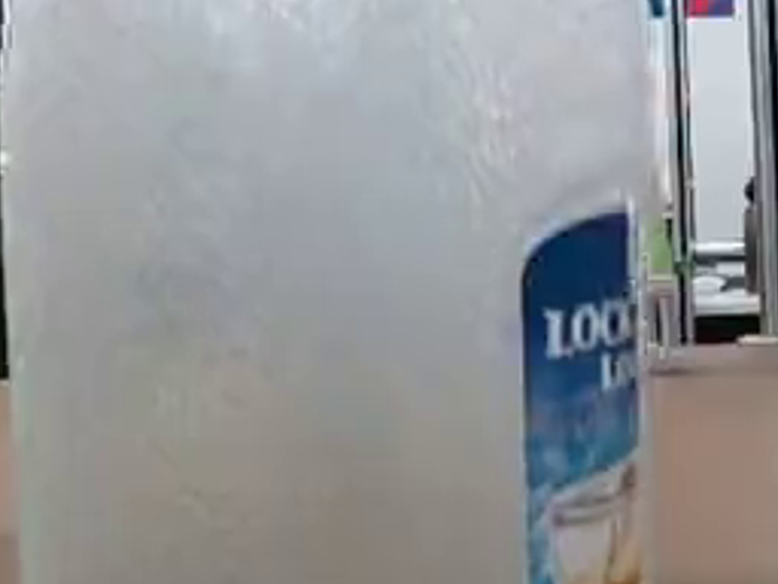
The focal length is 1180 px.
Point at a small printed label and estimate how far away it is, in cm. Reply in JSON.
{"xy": [578, 290], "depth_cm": 13.9}
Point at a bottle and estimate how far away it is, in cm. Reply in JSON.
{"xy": [326, 123], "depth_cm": 12.8}
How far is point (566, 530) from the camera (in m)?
0.14
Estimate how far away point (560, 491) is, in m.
0.14
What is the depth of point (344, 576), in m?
0.13
